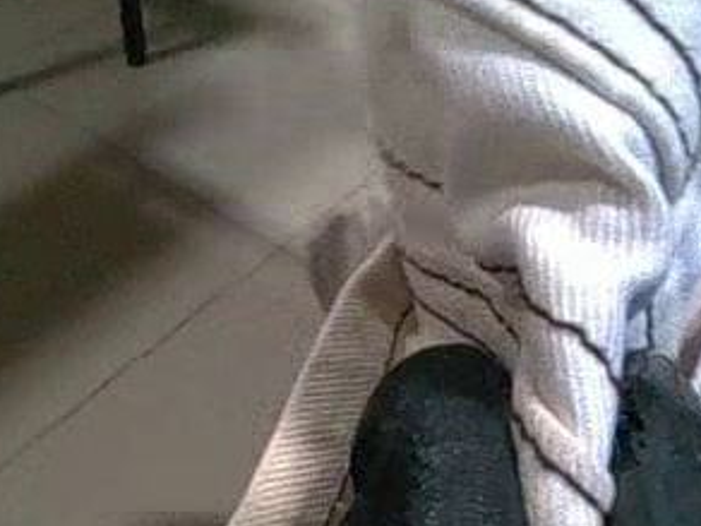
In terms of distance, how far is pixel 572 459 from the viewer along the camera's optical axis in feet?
0.221

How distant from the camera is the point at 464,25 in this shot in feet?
0.264

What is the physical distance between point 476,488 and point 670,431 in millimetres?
16

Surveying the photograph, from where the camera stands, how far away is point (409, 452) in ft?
0.224

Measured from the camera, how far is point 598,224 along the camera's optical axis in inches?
2.95

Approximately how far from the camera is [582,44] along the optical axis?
0.249ft

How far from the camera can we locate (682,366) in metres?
0.107

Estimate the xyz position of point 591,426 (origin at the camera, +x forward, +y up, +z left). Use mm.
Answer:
(69, -12, -17)

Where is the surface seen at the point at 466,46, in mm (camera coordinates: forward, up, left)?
(80, 18, -9)

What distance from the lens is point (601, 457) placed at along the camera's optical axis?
6.8 centimetres

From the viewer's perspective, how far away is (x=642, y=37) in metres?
0.077

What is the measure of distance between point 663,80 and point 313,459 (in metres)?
0.056

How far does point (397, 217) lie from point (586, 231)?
0.024 meters

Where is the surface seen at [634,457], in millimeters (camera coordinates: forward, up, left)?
(68, -14, -21)

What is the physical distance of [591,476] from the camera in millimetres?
67
